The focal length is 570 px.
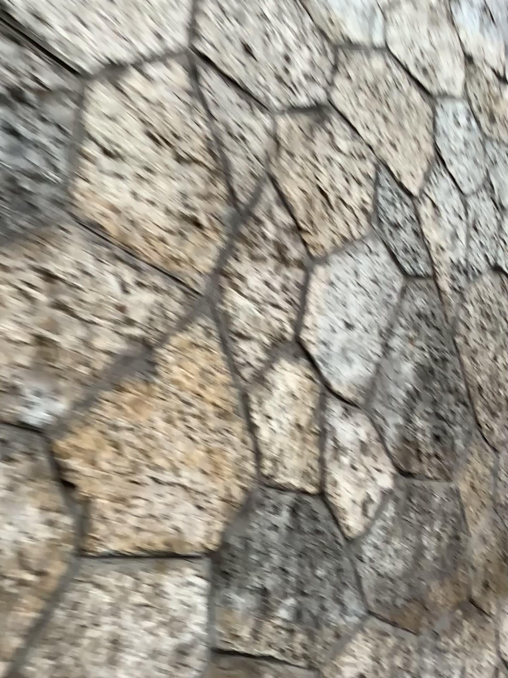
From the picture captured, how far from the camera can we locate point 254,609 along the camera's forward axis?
4.05ft

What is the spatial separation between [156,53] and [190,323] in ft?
1.81

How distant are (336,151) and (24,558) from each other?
1.18 m

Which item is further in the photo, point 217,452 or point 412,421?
point 412,421

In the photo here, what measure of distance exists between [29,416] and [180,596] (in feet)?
1.57

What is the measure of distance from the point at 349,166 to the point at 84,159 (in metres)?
0.76

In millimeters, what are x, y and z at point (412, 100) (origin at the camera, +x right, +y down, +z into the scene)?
(494, -714, 1751)

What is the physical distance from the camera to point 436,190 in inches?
71.3

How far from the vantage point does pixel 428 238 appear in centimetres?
175

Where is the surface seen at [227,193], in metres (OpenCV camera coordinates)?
(-0.06, -0.31, 1.25)

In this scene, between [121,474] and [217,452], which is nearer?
[121,474]

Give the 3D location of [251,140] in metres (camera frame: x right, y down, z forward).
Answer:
(0.00, -0.44, 1.31)

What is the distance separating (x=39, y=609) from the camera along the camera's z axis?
3.07ft

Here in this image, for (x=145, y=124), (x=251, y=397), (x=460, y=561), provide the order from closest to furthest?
(x=145, y=124) < (x=251, y=397) < (x=460, y=561)

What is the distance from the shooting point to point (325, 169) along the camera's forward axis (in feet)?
4.81

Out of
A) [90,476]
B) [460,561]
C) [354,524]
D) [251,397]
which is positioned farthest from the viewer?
[460,561]

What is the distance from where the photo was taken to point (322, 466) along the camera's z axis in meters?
1.39

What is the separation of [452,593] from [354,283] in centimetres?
100

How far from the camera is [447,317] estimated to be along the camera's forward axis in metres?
1.80

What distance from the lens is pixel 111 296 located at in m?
1.06

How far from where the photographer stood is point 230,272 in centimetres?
124

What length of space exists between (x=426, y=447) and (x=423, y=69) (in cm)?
119

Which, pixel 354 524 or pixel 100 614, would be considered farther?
pixel 354 524
